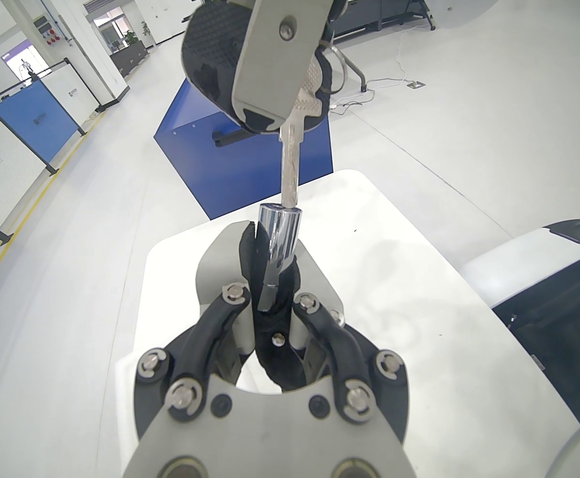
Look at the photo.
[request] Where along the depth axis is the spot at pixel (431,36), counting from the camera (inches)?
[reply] 114.9in
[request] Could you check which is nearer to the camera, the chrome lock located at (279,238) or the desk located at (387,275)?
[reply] the chrome lock
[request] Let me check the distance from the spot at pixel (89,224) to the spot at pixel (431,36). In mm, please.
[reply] 4556mm
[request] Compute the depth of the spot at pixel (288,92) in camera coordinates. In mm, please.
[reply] 79mm
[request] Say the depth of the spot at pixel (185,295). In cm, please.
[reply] 47.2cm
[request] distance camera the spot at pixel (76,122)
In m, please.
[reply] 3.661m
